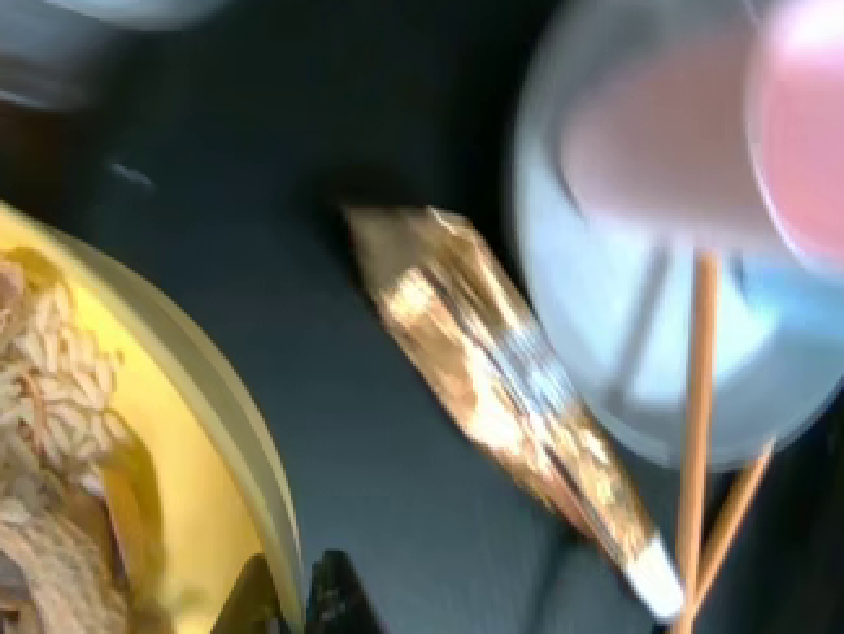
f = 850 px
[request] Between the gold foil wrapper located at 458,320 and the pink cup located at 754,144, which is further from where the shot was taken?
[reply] The gold foil wrapper
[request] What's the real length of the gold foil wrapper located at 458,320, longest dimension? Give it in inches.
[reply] 5.5 inches
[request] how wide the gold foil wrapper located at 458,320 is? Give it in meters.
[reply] 0.037 meters
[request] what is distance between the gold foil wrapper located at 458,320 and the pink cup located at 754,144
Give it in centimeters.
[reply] 9.1 centimeters
